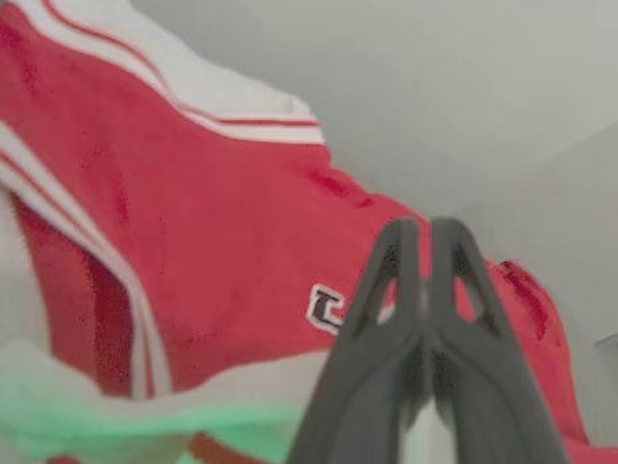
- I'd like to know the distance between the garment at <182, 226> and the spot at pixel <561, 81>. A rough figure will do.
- approximately 45 cm
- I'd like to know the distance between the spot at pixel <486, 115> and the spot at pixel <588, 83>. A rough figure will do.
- approximately 11 cm
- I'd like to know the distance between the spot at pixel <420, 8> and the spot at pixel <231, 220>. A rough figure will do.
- approximately 30 cm
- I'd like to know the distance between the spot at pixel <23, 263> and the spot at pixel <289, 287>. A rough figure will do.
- approximately 12 cm
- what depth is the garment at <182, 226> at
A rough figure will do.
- approximately 27 cm
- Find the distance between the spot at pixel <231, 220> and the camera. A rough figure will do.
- approximately 30 cm
